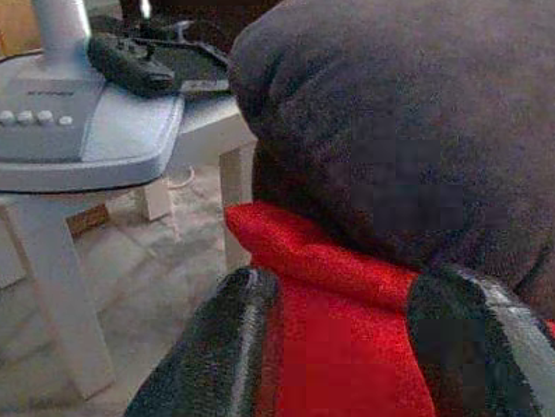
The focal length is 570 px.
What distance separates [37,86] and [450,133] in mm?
476

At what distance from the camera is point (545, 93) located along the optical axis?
27.3 cm

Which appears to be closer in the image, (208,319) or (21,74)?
(208,319)

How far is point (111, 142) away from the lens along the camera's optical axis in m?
0.551

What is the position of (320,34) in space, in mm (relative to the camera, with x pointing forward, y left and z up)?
(302, -23, 90)

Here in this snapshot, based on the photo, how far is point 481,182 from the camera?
0.829 feet

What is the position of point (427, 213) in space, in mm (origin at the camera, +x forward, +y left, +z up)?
(265, -71, -3)

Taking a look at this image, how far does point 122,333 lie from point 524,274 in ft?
2.307

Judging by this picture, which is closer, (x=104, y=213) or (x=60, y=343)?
(x=60, y=343)

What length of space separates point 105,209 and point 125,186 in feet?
1.715

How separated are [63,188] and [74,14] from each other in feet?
0.638

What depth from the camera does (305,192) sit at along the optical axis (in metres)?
0.327

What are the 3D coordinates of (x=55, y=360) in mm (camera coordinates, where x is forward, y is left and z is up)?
(813, 317, -218)

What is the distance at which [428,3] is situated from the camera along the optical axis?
304 mm

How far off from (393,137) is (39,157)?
1.221 feet

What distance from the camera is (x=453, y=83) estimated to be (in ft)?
0.880

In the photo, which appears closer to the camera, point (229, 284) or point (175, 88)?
point (229, 284)

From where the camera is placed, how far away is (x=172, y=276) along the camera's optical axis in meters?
0.931

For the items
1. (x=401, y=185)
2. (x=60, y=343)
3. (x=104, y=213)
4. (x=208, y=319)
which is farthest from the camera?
(x=104, y=213)

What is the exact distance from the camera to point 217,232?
1016 mm

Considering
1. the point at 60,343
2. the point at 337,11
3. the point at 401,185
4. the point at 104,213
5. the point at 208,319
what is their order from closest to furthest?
1. the point at 208,319
2. the point at 401,185
3. the point at 337,11
4. the point at 60,343
5. the point at 104,213

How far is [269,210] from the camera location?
320 mm

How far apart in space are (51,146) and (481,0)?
1.288 feet
